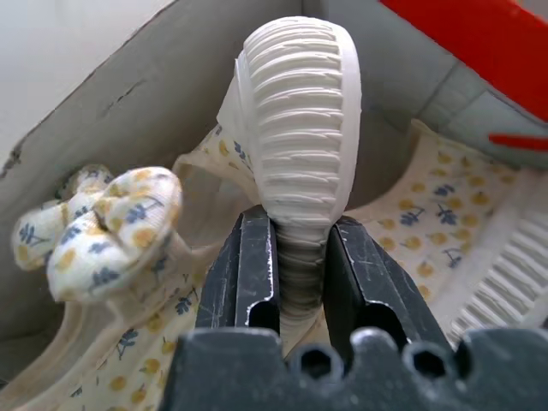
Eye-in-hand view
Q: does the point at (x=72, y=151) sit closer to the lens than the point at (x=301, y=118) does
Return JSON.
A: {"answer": false}
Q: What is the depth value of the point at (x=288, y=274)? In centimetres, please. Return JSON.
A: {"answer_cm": 8.3}
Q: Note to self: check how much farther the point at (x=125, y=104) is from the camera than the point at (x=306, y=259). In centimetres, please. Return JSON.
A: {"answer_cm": 6.9}
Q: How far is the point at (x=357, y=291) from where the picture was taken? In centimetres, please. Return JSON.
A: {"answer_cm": 6.4}
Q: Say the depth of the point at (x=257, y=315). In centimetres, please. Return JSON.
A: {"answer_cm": 6.1}
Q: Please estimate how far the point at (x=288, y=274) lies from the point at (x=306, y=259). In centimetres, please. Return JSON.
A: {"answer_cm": 0.6}
